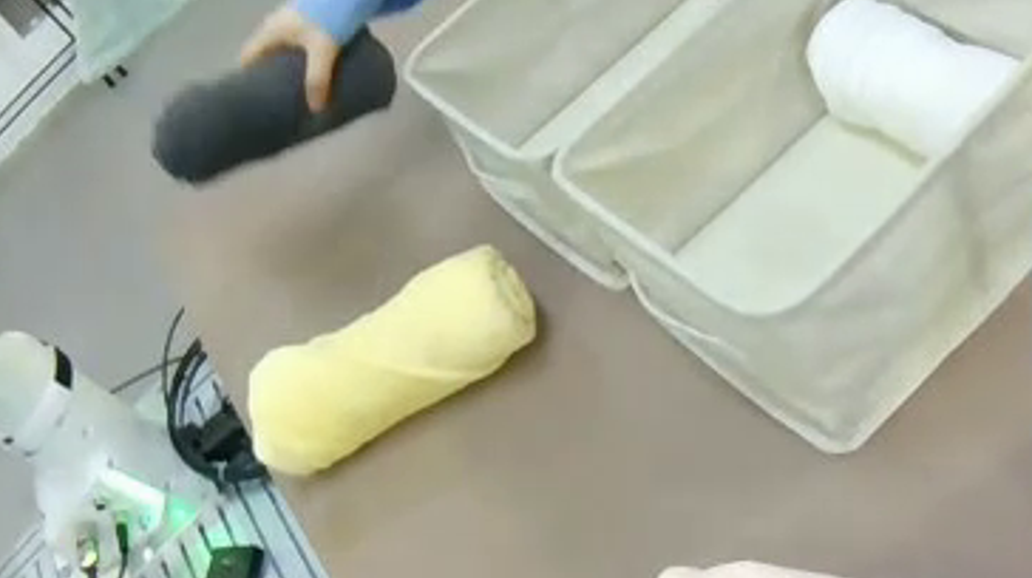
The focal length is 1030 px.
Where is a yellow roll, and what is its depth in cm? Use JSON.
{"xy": [324, 398], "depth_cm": 72.0}
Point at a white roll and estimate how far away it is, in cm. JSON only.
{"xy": [891, 75], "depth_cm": 63.3}
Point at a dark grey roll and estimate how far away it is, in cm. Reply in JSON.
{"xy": [242, 117], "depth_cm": 74.8}
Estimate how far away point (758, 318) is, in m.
0.502
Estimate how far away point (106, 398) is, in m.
1.005
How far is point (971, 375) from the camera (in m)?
0.589
